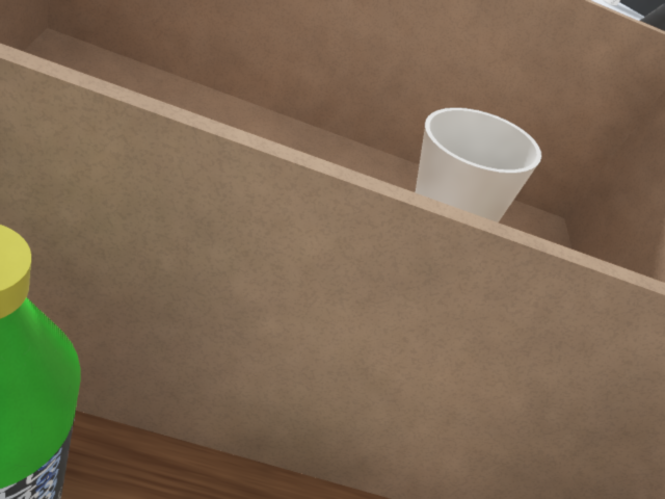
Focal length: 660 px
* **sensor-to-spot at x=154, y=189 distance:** 27.7 cm.
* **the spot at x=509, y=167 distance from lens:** 49.5 cm.
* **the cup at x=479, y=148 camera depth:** 50.8 cm.
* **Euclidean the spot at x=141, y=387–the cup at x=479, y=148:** 30.2 cm.
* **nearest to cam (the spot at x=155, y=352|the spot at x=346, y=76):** The spot at x=155, y=352.
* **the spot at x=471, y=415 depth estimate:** 35.8 cm.
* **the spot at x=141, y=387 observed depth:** 37.0 cm.
